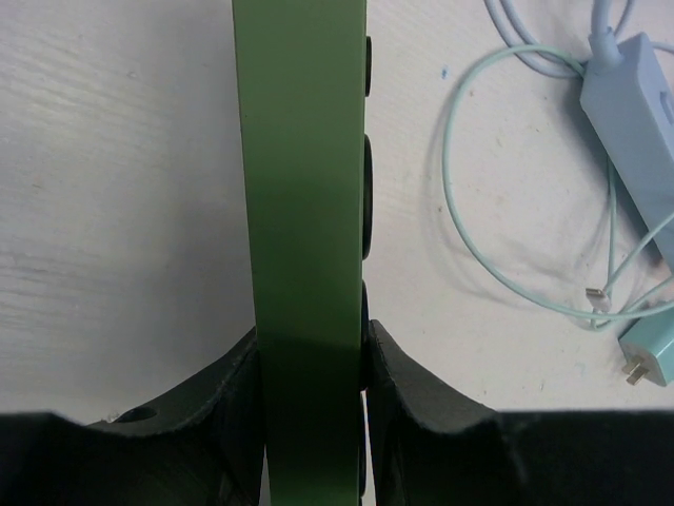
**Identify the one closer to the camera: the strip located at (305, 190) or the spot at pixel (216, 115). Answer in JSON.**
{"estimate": "strip located at (305, 190)"}

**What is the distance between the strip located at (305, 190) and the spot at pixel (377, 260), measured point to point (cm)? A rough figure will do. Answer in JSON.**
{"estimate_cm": 10}

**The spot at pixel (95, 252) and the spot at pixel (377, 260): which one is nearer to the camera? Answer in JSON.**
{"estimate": "spot at pixel (95, 252)"}

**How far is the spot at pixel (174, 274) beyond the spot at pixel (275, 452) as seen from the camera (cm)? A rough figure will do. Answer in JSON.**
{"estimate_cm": 4}

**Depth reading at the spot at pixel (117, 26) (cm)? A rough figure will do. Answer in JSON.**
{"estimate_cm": 13}

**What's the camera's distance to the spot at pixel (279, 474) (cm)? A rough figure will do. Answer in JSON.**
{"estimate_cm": 12}

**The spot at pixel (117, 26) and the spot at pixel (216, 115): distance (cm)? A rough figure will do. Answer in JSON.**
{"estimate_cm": 4}

